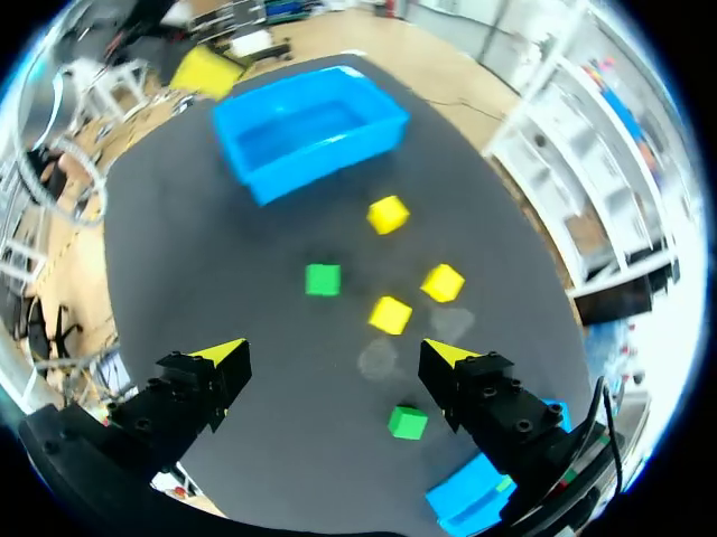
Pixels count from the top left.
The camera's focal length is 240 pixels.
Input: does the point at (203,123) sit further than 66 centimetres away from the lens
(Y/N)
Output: N.
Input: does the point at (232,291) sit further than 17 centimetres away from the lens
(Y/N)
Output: Y.
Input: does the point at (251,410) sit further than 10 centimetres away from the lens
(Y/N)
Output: Y.
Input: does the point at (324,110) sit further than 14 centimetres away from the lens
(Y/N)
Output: Y.
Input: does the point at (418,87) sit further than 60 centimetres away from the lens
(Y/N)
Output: Y.
